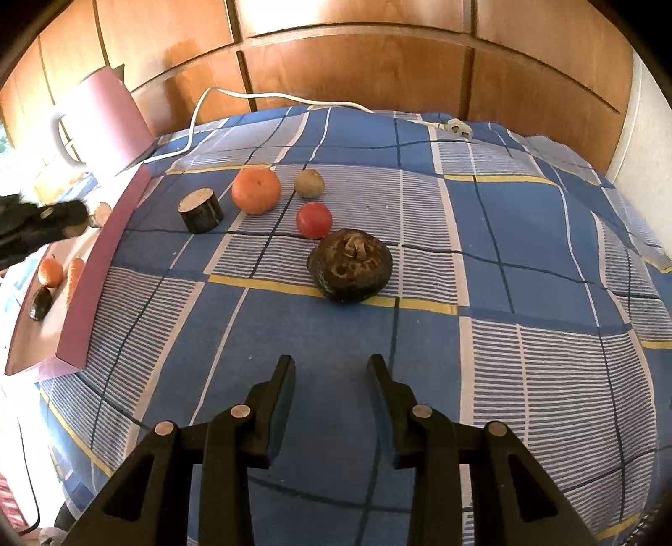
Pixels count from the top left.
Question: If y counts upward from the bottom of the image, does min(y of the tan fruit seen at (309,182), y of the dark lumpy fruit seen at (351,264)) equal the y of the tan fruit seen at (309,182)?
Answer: no

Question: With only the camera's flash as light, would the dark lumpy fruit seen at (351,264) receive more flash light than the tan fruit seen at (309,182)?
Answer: yes

